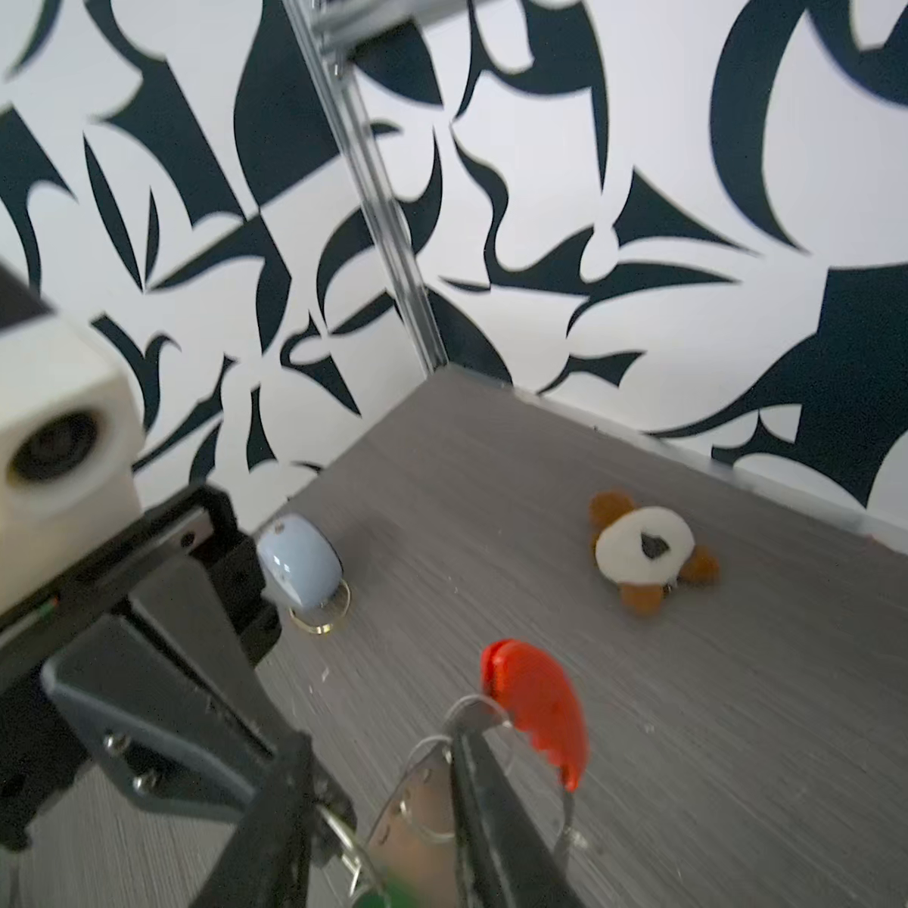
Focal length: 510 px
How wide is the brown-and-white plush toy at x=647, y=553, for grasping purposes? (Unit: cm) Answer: Best guess: 7.6 centimeters.
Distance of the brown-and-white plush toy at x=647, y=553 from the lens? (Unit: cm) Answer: About 40.2 centimeters.
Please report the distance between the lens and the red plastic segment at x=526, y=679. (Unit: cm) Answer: Around 16.9 centimeters.
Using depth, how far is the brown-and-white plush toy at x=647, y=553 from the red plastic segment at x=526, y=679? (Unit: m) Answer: Around 0.283 meters, point to point.
